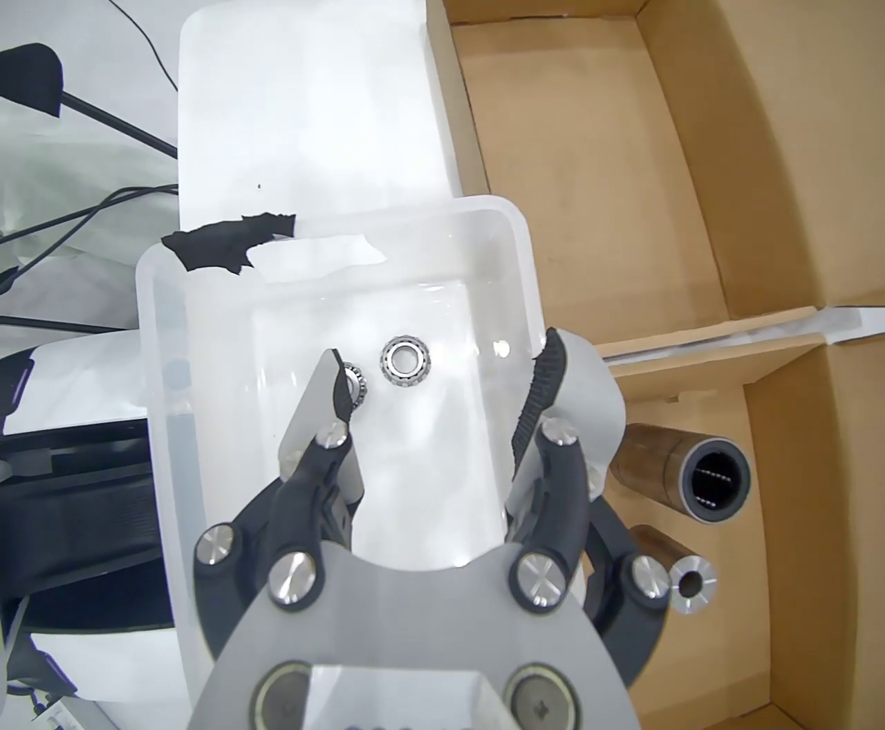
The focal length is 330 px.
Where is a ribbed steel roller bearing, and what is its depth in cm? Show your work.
Location: (406, 360)
Opposite edges: (405, 335), (405, 386)
Apparent size = 386 − 335 = 51 px
Actual size ≈ 3.7 cm
Distance = focal length × actual size ÷ apparent size = 330 × 3.7 ÷ 51 = 23.9 cm
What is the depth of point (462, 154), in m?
0.232
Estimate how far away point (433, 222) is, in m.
0.172
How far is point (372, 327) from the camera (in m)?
0.252
